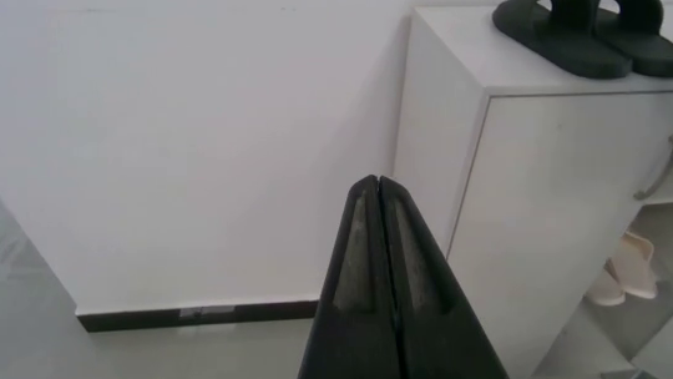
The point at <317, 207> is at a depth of 677 millimeters.
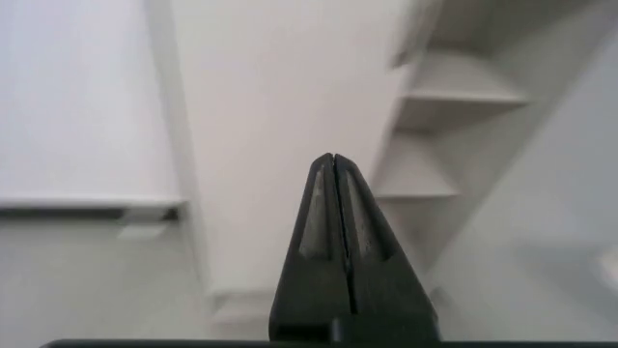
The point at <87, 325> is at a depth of 601 millimeters.
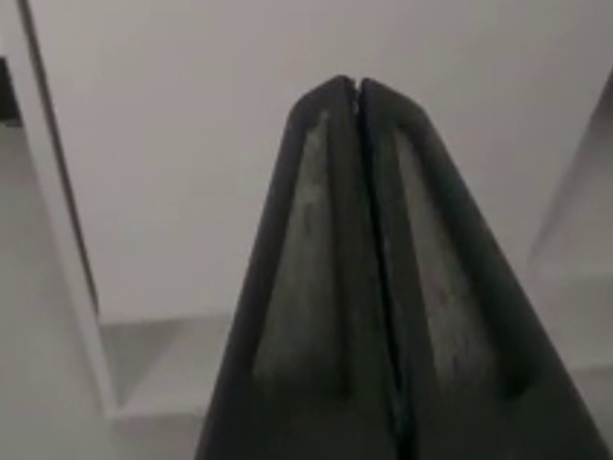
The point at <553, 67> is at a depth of 379 millimeters.
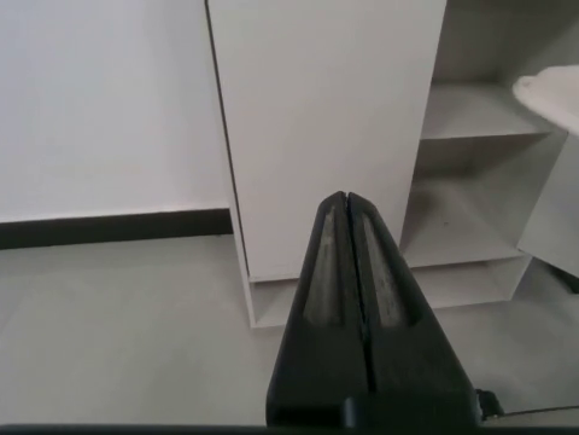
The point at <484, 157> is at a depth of 668 millimeters.
